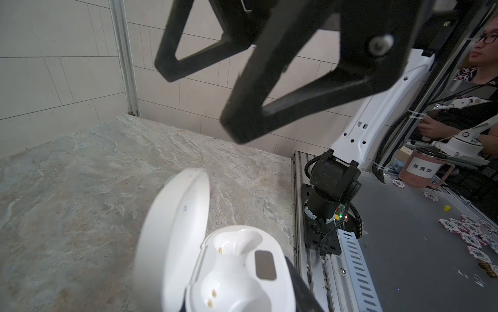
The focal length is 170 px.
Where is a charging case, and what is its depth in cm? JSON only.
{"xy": [208, 278], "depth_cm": 6.4}
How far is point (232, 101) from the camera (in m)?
0.068
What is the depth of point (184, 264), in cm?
6.9
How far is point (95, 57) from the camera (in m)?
0.589
